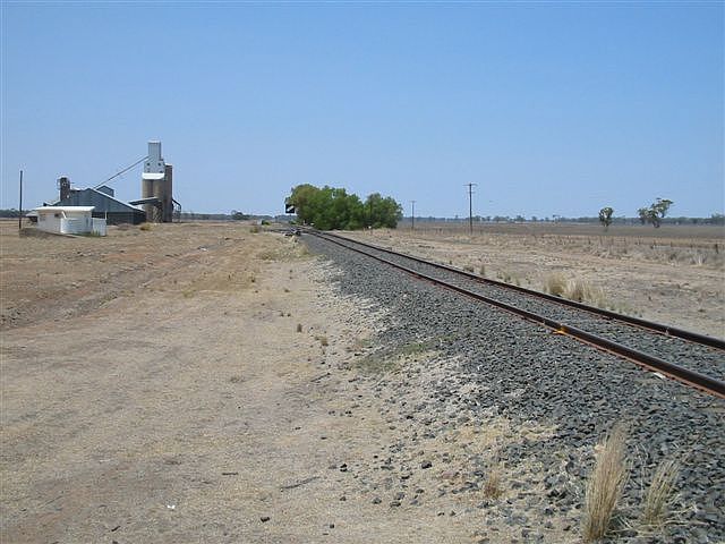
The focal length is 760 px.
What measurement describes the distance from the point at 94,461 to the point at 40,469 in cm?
66

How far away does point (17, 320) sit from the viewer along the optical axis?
74.4ft

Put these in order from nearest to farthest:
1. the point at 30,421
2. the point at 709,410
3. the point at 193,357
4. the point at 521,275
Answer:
the point at 709,410 → the point at 30,421 → the point at 193,357 → the point at 521,275

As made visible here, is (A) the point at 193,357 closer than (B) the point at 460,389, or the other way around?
(B) the point at 460,389

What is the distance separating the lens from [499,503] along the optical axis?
602 cm

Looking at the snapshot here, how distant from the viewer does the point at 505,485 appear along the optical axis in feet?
20.7

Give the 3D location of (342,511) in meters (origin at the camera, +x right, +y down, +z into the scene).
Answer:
(-0.18, 2.15, 6.78)

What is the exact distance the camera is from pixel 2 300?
26.3 metres

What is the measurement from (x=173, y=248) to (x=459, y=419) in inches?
2156

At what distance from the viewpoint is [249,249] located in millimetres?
57469

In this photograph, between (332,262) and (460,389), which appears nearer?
(460,389)

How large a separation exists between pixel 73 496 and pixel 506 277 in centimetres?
2099

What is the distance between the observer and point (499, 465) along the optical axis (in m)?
6.72

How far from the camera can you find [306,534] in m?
6.44

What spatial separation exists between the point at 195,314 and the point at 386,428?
47.9 feet

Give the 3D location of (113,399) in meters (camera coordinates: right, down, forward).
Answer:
(-4.19, 2.15, 12.75)

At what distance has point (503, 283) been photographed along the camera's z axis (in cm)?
2356

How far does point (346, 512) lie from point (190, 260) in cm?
4303

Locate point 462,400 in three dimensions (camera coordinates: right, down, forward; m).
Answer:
(1.20, 1.54, 9.07)

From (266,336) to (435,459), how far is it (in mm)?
10983

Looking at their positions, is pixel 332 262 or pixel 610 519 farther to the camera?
pixel 332 262

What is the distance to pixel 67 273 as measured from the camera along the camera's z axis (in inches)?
1419

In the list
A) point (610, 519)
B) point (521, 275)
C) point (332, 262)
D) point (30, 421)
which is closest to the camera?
point (610, 519)
